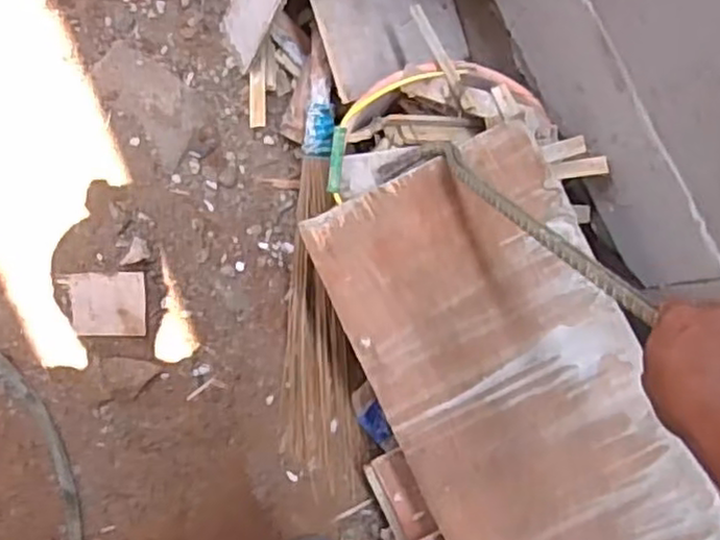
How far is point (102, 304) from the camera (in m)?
1.185
